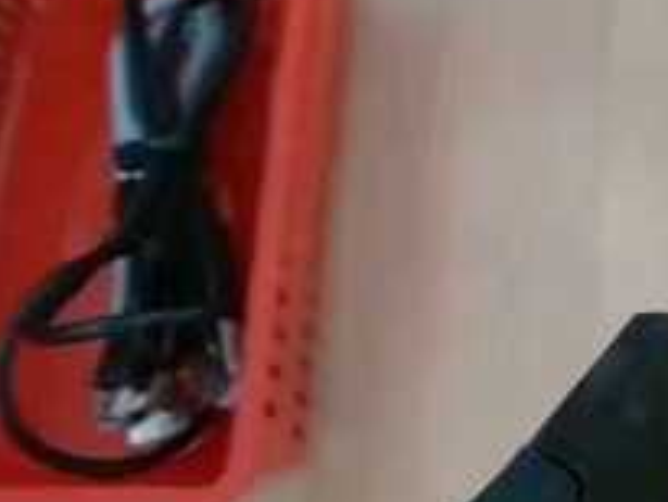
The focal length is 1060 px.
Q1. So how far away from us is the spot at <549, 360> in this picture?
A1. I'd estimate 212 mm.

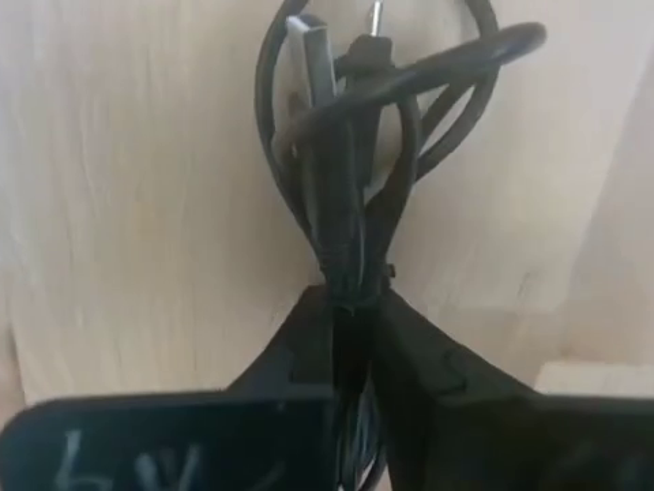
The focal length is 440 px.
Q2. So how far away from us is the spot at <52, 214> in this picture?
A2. I'd estimate 97 mm.

